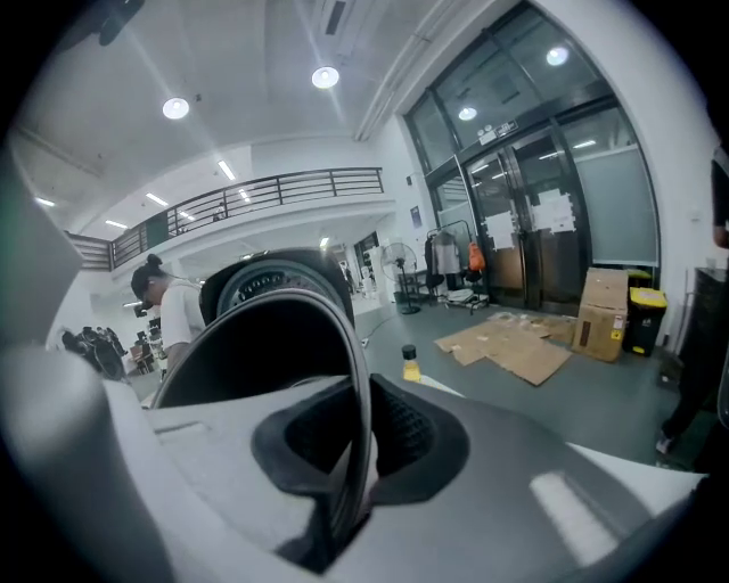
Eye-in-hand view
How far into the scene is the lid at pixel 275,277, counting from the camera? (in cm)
~26.1 centimetres
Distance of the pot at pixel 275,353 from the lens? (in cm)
~15.9 centimetres
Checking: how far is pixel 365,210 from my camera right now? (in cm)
~389.5 centimetres
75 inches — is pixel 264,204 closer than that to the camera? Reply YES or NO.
NO
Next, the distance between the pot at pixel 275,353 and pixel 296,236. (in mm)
~5042 millimetres
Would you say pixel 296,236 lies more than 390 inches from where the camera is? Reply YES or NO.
NO
